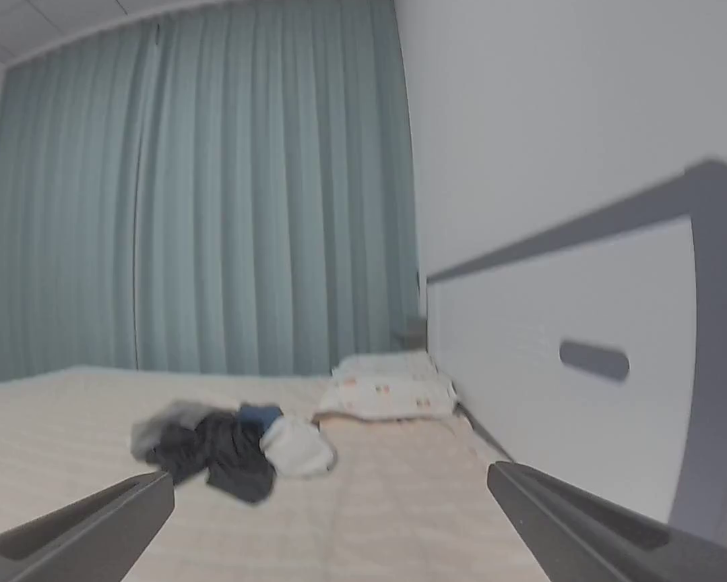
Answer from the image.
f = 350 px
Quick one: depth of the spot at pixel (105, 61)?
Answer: 1864 millimeters, roughly.
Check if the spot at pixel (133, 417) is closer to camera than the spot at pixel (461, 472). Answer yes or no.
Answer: No
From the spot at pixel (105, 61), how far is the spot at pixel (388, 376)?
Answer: Somewhere around 2874 millimeters.
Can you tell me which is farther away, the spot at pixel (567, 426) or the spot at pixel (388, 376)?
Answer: The spot at pixel (388, 376) is the more distant one.
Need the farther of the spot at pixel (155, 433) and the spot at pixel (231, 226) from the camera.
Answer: The spot at pixel (231, 226), by depth.
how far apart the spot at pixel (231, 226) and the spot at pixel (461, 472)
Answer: Somewhere around 1742 millimeters.
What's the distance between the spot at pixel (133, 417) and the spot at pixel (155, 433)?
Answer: Just about 361 millimeters.
